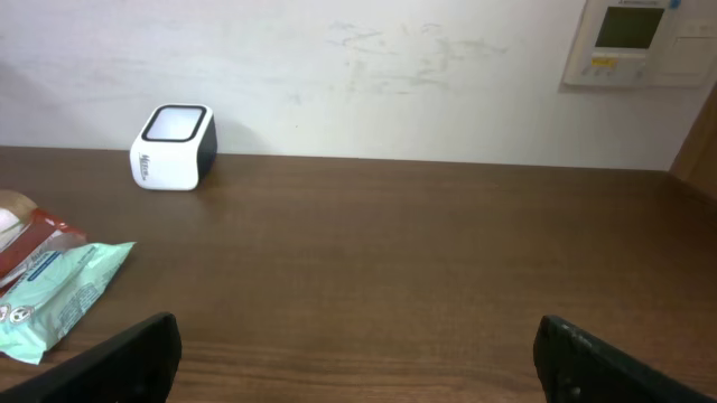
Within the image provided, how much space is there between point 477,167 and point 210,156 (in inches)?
17.29

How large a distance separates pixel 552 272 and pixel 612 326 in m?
0.075

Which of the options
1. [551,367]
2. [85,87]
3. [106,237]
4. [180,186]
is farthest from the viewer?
[85,87]

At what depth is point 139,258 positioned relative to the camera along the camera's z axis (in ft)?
1.251

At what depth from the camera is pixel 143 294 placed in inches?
13.20

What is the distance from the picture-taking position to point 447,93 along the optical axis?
1.907ft

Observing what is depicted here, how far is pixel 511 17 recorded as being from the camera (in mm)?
530

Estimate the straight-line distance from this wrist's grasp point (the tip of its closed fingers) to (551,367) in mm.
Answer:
49

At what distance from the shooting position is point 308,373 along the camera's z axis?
272mm

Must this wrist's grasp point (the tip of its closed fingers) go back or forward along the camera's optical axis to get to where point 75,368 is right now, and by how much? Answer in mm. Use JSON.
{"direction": "back", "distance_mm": 31}

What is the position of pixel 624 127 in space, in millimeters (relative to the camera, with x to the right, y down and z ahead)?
(455, -124, 608)

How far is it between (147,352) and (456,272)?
0.339 meters

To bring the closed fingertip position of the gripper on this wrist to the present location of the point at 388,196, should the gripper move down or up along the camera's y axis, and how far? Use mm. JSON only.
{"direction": "up", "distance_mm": 40}

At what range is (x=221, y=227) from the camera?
43.5cm

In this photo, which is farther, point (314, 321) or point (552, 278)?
point (552, 278)

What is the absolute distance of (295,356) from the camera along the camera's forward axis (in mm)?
284

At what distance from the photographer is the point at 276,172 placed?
0.569 meters

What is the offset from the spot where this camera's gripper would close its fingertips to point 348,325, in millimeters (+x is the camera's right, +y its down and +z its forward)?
(-5, 73, 218)

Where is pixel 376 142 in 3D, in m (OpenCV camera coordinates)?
(0.037, -0.098, 0.620)

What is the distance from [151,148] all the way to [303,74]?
0.244m

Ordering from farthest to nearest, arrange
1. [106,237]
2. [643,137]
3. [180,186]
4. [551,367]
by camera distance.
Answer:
[643,137] > [180,186] > [106,237] > [551,367]

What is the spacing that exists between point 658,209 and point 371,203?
0.417m

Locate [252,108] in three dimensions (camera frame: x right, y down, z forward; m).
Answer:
(-0.167, -0.151, 0.593)

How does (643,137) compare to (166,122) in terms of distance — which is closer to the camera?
(166,122)

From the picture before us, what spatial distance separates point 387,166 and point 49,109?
22.34 inches

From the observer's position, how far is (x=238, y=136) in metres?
0.616

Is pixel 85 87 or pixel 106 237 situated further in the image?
pixel 85 87
